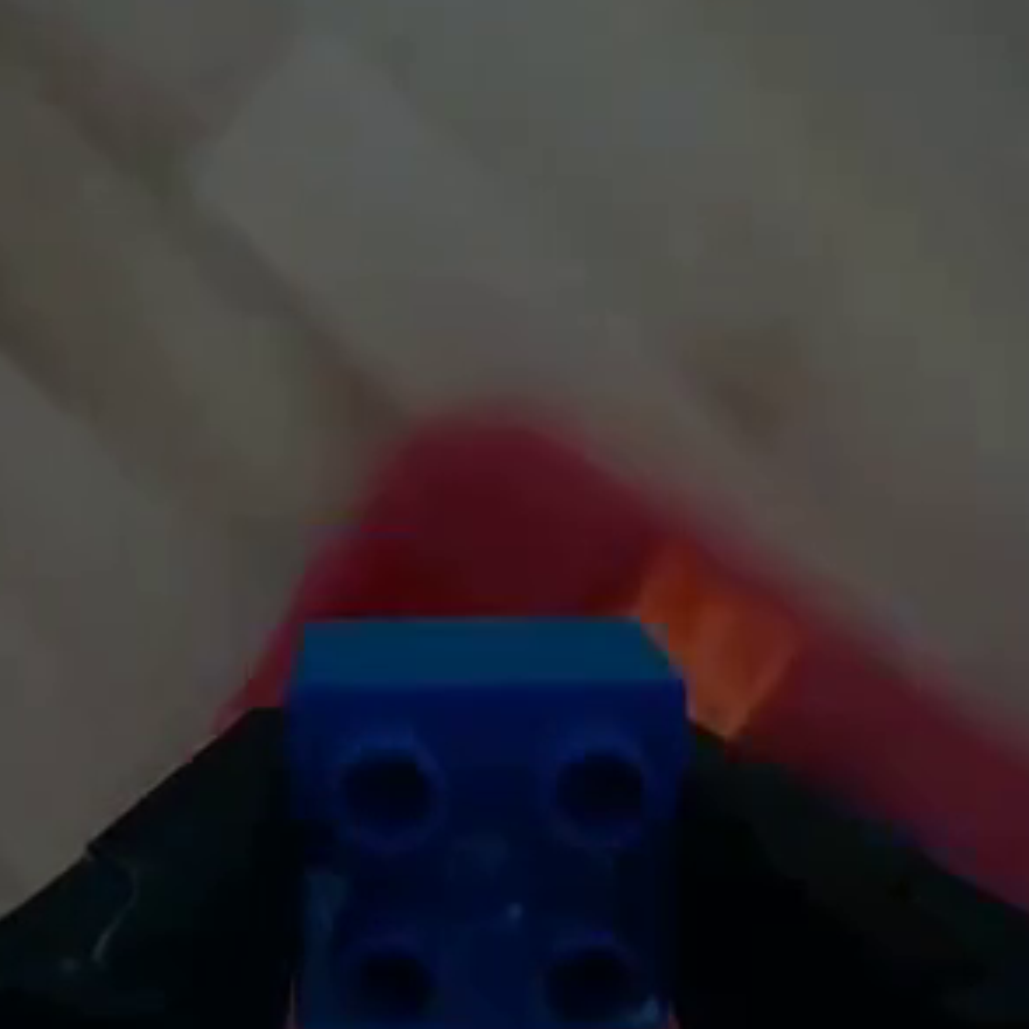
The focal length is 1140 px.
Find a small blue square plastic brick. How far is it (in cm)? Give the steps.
Pixel: (488, 729)
Edge pixels: (309, 827), (666, 827)
Size in pixels = 666 − 309 = 357 px
Real size ≈ 2.9 cm
Distance = focal length × real size / size in pixels = 1140 × 2.9 / 357 = 9.3 cm
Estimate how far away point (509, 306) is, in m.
0.23
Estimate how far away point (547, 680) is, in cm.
8.9
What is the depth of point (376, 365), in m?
0.24
